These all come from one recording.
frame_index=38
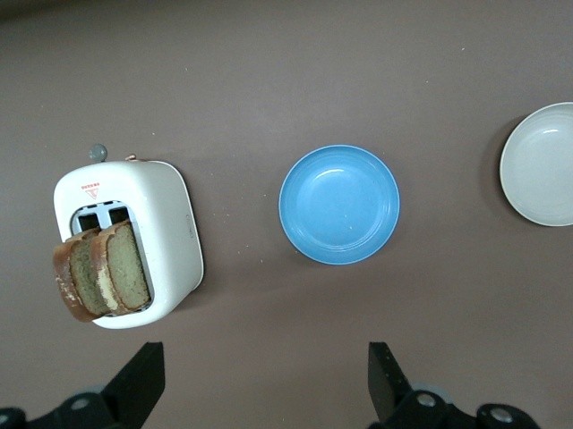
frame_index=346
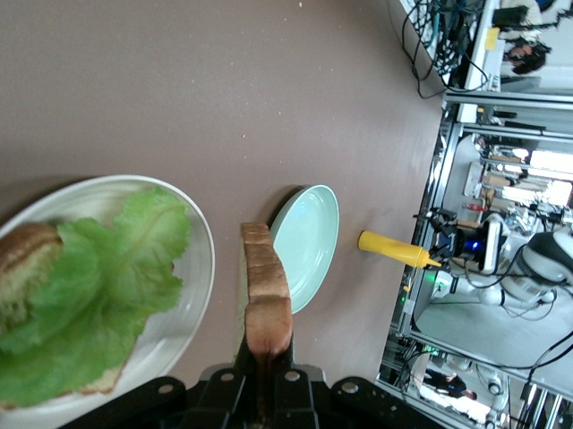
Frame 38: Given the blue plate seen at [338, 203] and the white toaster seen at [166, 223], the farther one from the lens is the blue plate.
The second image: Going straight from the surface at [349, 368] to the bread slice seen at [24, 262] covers 40.1 inches.
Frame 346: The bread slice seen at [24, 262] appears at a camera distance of 7.7 inches.
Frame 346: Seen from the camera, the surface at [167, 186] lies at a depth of 11.4 inches.
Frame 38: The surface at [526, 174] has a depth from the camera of 22.6 inches.
